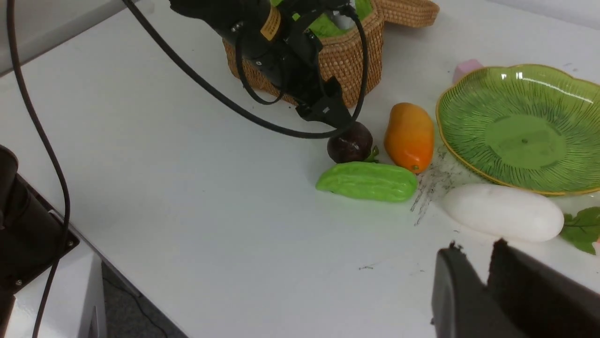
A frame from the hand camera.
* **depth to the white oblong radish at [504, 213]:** 483 millimetres
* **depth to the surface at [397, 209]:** 551 millimetres
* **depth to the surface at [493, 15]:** 817 millimetres
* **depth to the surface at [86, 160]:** 667 millimetres
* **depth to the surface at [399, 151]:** 559 millimetres
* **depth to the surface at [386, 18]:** 708 millimetres
